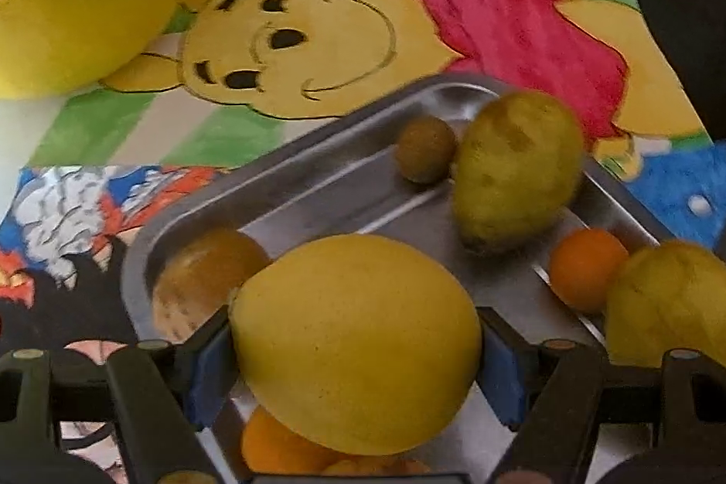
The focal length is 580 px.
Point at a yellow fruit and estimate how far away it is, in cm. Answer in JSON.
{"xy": [357, 339], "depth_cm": 11.6}
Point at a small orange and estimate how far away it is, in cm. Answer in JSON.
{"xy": [584, 263], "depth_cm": 19.8}
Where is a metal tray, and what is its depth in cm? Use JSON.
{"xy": [332, 182], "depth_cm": 26.2}
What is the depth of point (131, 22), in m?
0.295
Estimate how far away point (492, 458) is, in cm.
18.0
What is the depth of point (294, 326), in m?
0.119
